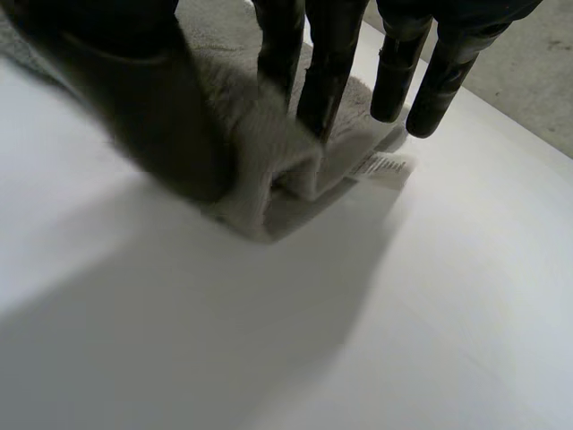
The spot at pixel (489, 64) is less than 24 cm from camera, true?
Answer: No.
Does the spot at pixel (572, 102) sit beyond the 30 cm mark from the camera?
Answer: Yes.
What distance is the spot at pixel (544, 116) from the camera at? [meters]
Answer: It's 0.528 m away.
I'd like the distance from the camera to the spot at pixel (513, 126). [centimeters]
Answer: Looks like 50.7 cm.
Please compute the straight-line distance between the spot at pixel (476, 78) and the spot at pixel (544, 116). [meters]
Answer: They're about 0.115 m apart.
